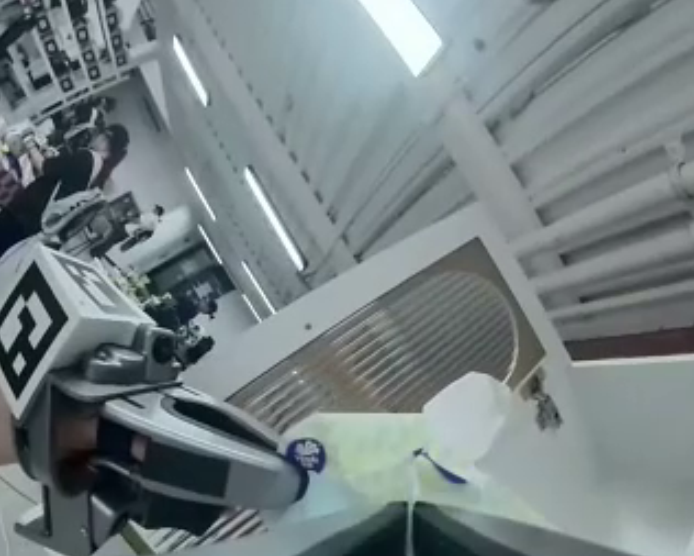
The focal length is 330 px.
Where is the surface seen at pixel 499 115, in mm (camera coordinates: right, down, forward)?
(687, -799, 1428)

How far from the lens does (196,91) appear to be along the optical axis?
4213mm

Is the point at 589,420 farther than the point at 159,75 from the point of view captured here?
No

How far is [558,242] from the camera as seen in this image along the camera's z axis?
3.392 ft

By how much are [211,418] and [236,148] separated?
460.7cm

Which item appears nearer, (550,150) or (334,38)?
(550,150)

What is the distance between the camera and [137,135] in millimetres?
5322

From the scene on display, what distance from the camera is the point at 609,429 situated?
1.377 ft

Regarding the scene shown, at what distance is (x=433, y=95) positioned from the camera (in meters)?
1.577

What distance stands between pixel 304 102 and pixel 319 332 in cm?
295.4

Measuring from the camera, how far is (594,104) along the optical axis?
1.034 metres

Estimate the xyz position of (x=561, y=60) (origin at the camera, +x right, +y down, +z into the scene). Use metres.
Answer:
(0.790, -0.906, 1.062)

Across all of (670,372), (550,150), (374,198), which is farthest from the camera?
(374,198)

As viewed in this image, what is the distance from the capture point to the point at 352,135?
8.142 feet

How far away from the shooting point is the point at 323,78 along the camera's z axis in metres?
2.433

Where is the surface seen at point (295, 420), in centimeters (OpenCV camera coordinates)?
(-5.8, 14.8, 32.8)

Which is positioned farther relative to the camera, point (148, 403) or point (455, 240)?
point (455, 240)

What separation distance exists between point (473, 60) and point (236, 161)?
3.675 m

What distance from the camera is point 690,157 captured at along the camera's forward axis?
78.2cm

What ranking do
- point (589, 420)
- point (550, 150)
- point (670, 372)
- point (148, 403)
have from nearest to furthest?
1. point (148, 403)
2. point (670, 372)
3. point (589, 420)
4. point (550, 150)

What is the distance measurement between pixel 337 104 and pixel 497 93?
138.3 centimetres

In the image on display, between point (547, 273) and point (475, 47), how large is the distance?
1.098 m

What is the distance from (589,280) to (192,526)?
1233 millimetres
